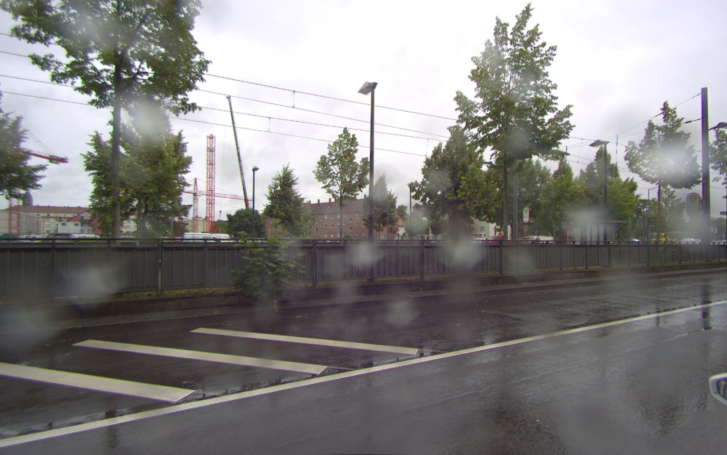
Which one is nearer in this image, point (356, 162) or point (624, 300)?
point (624, 300)

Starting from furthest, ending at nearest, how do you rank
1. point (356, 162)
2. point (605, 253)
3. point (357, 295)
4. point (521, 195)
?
point (521, 195), point (356, 162), point (605, 253), point (357, 295)

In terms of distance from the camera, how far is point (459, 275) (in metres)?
9.91

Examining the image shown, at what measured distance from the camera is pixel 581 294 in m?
12.7

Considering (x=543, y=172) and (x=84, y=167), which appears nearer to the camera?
(x=84, y=167)

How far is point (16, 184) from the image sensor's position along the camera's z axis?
78.6 ft

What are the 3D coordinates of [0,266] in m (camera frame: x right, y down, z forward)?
(-5.30, 0.51, 5.40)

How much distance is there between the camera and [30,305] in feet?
18.2

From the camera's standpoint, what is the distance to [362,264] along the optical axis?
27.7ft

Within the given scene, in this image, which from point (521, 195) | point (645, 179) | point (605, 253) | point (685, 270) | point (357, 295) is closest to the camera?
point (357, 295)

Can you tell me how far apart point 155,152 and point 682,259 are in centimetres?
2423

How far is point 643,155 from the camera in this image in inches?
668

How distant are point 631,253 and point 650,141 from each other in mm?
6467

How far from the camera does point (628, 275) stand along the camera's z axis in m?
13.0

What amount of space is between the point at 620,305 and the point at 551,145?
273 inches

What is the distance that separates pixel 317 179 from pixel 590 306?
14.2 metres

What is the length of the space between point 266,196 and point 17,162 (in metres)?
15.7

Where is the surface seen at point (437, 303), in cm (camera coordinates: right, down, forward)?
(163, 162, 853)

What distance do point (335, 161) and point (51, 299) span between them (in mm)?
17202

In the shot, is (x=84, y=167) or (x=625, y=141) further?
(x=84, y=167)

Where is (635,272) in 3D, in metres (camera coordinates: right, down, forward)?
(10.20, 1.54, 14.13)

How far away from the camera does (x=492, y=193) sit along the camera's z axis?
137 feet

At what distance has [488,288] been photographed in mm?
9659
